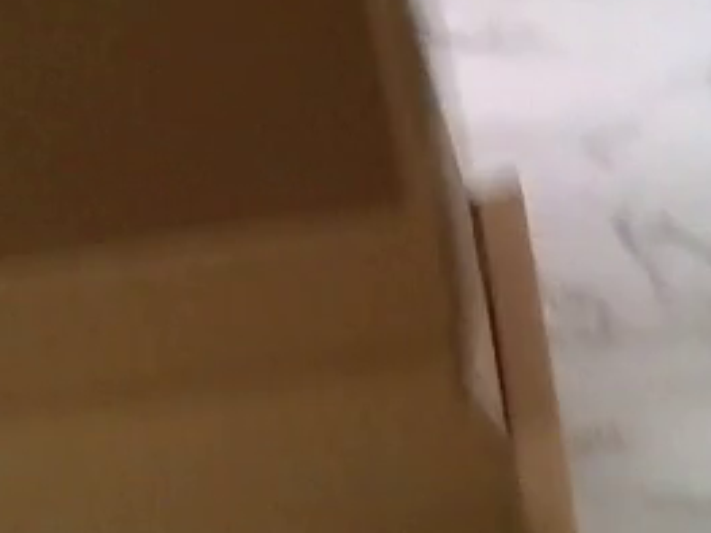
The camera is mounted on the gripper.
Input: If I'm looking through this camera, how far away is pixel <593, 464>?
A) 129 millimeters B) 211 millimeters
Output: B
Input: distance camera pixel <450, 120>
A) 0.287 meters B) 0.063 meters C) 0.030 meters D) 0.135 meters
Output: A
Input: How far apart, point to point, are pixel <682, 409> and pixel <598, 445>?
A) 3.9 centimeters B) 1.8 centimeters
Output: B
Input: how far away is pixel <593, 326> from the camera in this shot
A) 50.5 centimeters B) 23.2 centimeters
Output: B
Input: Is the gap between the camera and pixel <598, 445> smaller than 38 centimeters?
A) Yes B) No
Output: A
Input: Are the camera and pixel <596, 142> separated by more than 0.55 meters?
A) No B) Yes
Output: A
